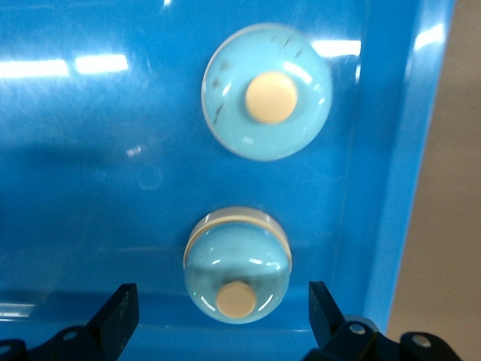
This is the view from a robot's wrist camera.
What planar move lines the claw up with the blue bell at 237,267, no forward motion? 0.8 cm right, 2.1 cm up
